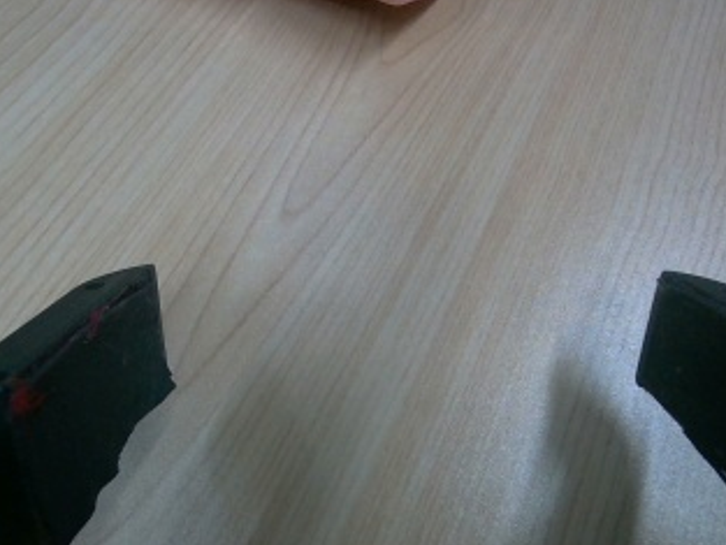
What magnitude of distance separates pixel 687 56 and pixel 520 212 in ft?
0.25

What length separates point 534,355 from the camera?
0.366 feet

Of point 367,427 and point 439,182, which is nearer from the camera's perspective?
point 367,427

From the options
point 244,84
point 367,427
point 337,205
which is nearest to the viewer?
point 367,427

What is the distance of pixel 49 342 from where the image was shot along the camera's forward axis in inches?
2.50

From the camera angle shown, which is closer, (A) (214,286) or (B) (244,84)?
(A) (214,286)

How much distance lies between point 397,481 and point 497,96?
10.7 cm

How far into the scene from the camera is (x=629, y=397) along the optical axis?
107 millimetres

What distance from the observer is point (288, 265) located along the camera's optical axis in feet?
0.41

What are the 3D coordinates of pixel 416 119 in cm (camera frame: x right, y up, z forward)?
(1.5, 4.3, 14.3)

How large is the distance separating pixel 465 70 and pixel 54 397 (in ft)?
0.44

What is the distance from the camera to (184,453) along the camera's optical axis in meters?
0.11

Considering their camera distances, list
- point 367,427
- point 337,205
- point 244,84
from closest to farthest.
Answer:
1. point 367,427
2. point 337,205
3. point 244,84

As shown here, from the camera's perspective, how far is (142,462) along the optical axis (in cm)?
10.6

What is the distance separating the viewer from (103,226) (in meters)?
0.13

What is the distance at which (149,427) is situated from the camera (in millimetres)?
109

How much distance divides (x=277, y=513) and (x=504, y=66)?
135 millimetres

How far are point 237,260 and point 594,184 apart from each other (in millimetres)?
93

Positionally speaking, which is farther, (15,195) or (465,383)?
(15,195)

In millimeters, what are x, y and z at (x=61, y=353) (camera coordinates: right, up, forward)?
(-38, -10, 63)

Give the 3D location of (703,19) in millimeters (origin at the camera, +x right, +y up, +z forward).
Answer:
(104, 77, 154)

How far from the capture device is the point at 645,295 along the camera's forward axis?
116mm
